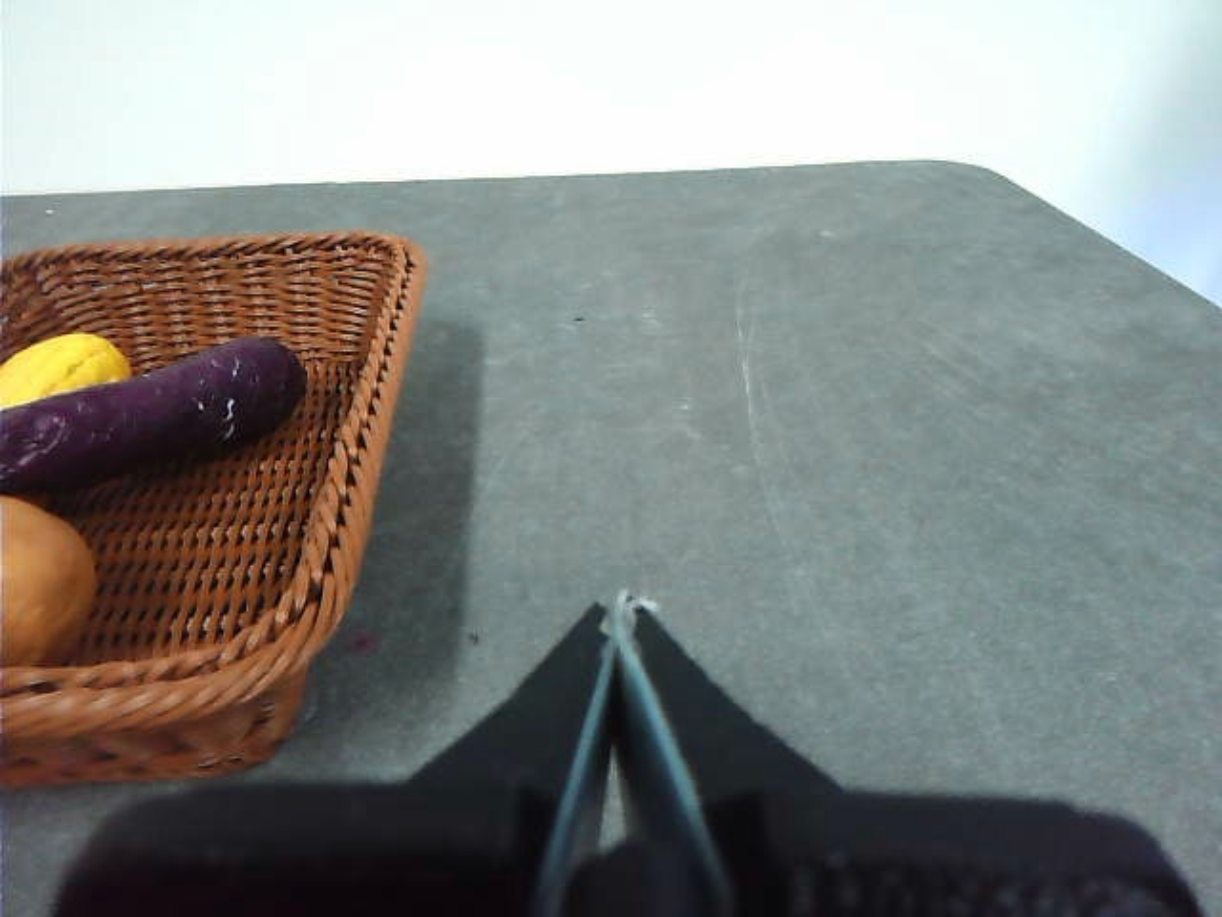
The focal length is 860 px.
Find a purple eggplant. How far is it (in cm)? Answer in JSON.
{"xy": [144, 415], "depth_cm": 29.5}
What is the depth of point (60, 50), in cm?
60.3
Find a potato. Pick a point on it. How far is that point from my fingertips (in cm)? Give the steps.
Where the fingertips would meet: at (625, 622), depth ~ 13.4 cm
Potato: at (41, 577), depth ~ 23.2 cm
Forward = object depth - fingertip depth = 23.2 - 13.4 = 9.8 cm
Right of the fingertips ~ -15.7 cm
Down from the fingertips ~ 0.7 cm
Straight-line distance = sqrt(forward**2 + right**2 + down**2) = sqrt(9.8**2 + (-15.7)**2 + 0.7**2) = 18.5 cm
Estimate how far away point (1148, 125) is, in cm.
72.9
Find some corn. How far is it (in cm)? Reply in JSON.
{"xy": [63, 365], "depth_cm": 33.0}
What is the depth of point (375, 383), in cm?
31.0
